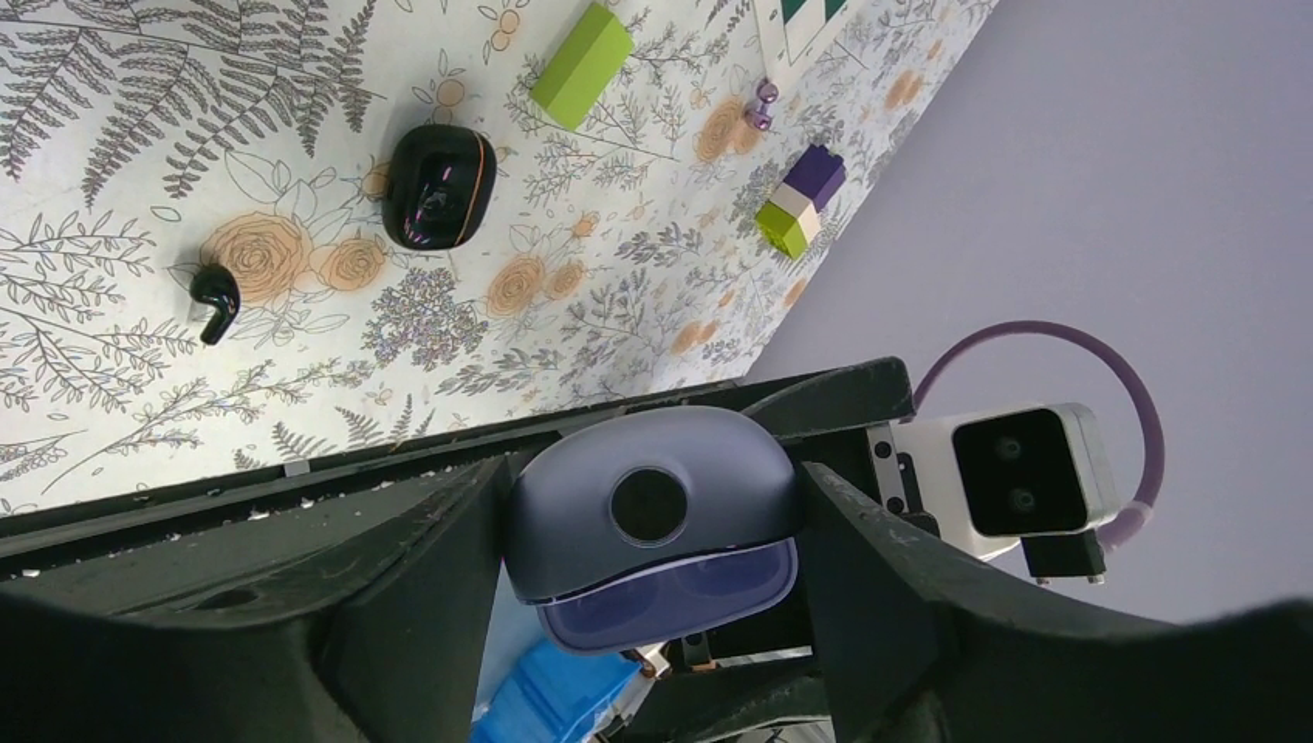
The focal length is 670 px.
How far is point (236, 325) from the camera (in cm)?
25.8
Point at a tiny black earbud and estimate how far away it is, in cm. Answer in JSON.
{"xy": [211, 287], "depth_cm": 22.7}
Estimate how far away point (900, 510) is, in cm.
23.9
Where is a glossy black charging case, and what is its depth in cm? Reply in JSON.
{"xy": [445, 161], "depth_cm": 25.7}
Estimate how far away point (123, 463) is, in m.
0.26
